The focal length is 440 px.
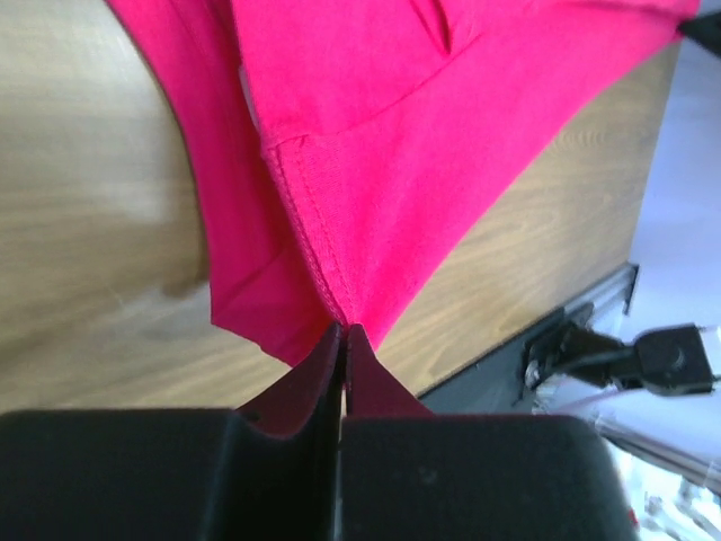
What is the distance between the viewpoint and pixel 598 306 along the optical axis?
0.646 meters

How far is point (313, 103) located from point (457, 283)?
18.8 cm

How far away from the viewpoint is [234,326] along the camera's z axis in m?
0.178

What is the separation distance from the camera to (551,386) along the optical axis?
526 millimetres

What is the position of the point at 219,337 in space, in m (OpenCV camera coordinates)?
(-0.063, 0.027, 0.193)

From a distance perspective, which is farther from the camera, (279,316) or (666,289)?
(666,289)

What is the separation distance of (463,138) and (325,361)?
0.650 ft

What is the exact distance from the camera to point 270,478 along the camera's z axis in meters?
0.050

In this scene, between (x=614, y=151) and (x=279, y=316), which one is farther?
(x=614, y=151)

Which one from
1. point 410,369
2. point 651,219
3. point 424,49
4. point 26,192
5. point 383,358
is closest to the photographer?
point 26,192

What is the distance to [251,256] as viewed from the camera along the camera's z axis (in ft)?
0.591

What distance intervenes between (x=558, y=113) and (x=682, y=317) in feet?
1.809

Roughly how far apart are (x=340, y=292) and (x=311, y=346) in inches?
0.97

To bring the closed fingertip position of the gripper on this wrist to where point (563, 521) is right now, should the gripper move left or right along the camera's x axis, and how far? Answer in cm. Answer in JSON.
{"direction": "right", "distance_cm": 2.0}

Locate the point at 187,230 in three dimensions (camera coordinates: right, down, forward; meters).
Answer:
(-0.068, -0.018, 0.170)

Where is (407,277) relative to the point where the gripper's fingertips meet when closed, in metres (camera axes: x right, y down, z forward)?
(0.027, -0.018, 0.063)

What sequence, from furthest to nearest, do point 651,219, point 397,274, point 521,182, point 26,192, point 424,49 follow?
point 651,219
point 521,182
point 424,49
point 397,274
point 26,192

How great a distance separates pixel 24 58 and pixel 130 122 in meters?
0.031

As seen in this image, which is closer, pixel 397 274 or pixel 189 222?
pixel 189 222

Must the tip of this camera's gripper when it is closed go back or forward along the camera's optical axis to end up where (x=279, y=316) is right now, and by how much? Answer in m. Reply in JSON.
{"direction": "forward", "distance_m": 0.024}

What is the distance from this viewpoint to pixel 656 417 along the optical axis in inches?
28.59

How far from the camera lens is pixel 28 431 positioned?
3.3 centimetres

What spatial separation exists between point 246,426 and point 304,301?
13.2 cm

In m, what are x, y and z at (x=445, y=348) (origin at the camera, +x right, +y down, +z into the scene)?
(0.064, 0.057, 0.344)

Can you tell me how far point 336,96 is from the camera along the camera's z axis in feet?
0.653

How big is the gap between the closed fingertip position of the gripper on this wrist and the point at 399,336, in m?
0.150

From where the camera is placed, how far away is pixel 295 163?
6.71 inches
